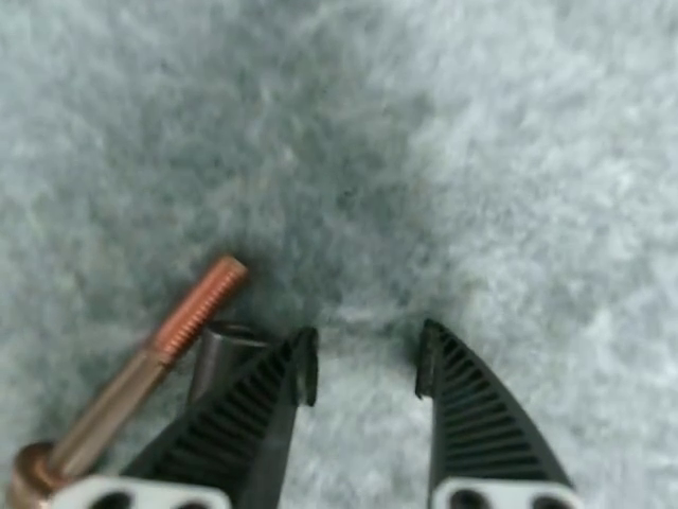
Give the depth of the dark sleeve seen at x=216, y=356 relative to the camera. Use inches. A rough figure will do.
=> 5 inches.
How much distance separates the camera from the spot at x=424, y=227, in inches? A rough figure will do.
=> 5 inches.
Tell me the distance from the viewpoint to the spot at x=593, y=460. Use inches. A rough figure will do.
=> 5 inches.
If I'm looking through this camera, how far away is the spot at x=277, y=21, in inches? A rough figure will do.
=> 5 inches.
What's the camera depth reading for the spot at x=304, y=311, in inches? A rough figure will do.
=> 5 inches.
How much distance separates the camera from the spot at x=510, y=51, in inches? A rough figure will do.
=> 5 inches.
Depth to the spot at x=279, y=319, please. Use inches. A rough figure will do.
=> 5 inches.
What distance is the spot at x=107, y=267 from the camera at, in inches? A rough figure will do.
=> 5 inches.
